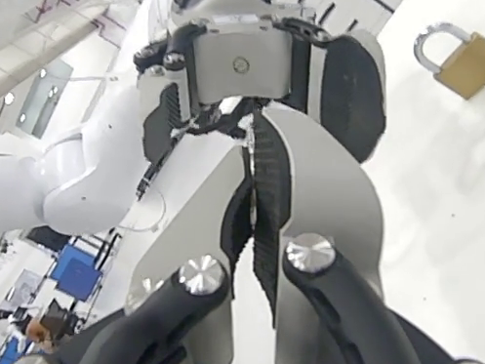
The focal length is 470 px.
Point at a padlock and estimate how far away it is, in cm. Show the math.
Location: (471, 67)
Endpoints: (440, 82), (473, 33)
Apparent size = √((473 − 440)² + (82 − 33)²) = 59 px
Real size ≈ 4.0 cm
Depth = focal length × real size / apparent size = 470 × 4.0 / 59 = 31.9 cm
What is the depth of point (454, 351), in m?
0.24
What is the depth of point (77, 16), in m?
6.29
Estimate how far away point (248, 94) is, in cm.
25.3
